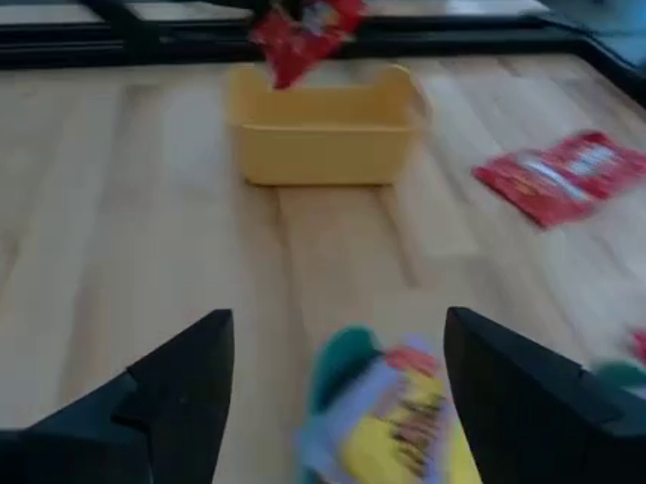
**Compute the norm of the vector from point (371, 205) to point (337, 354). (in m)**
0.178

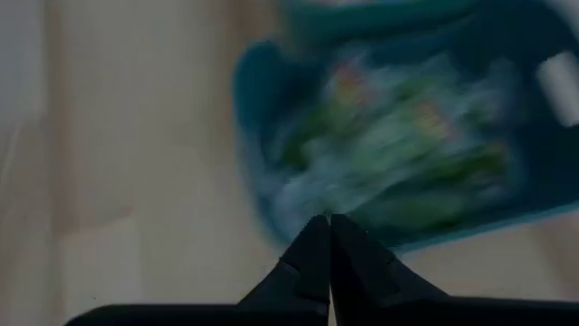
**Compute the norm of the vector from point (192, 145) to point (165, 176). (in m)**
0.024

